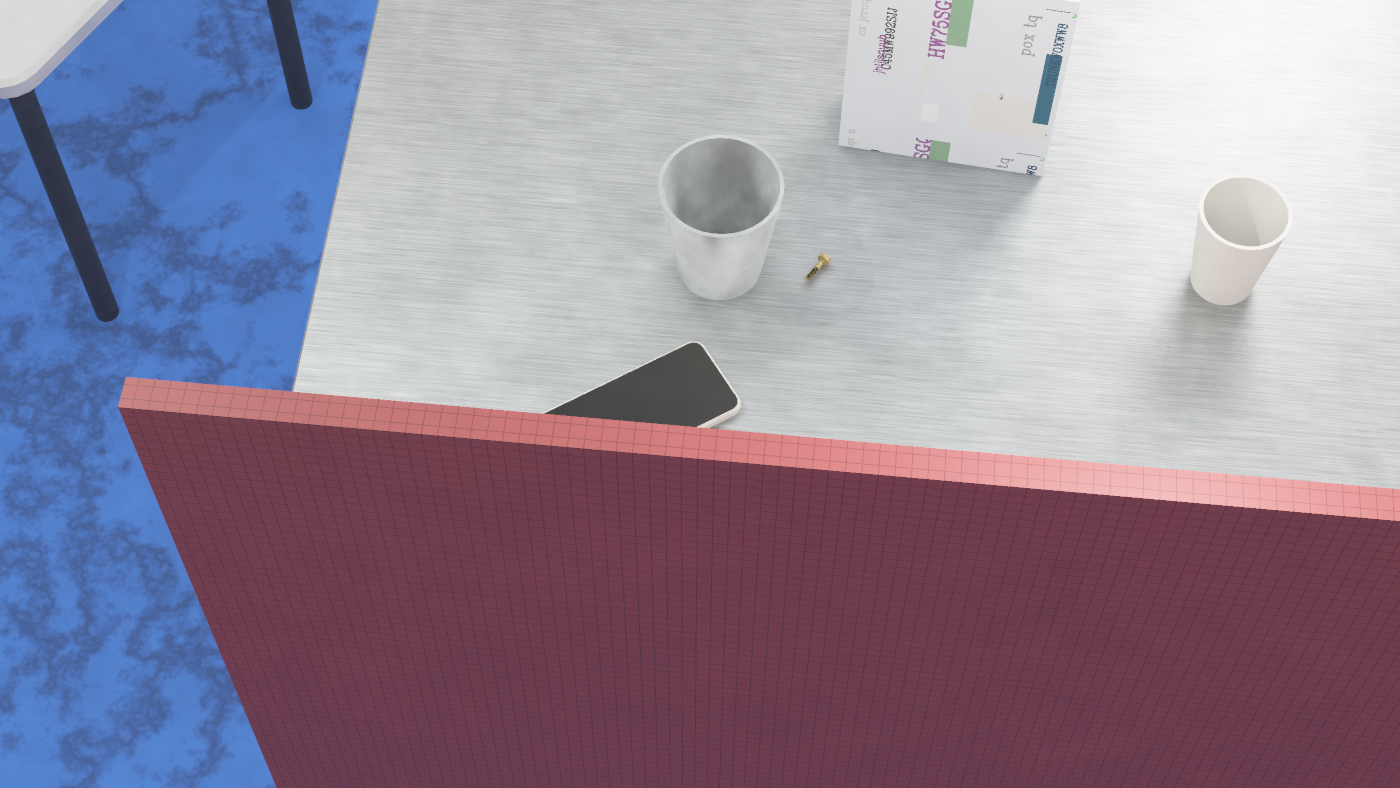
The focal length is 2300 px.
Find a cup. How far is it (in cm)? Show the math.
Position in the image: (720, 203)
Opposite edges: (708, 136), (747, 290)
Span in pixels = √((747 - 708)² + (290 - 136)²) = 159 px
Actual span ≈ 11.8 cm
Distance = focal length × actual span / span in pixels = 2300 × 11.8 / 159 = 170.7 cm
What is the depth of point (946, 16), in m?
1.64
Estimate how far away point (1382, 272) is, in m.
1.74
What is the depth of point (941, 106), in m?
1.73
